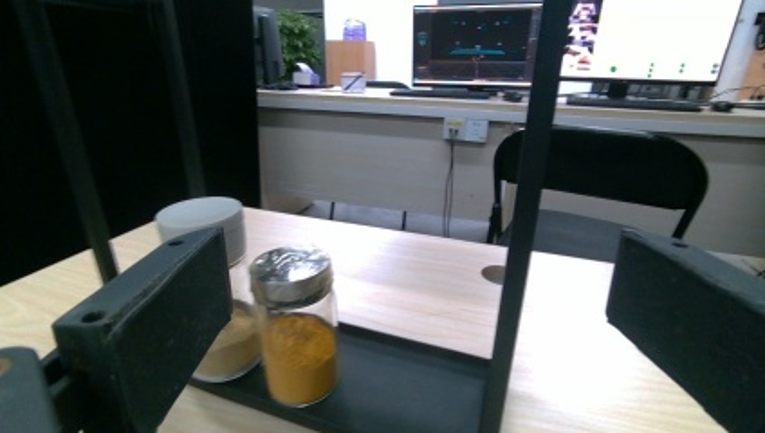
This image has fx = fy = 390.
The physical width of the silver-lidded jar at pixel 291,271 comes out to 5.6 cm.
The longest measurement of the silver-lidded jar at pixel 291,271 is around 12.8 cm.
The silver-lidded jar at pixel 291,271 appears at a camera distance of 28.9 cm.
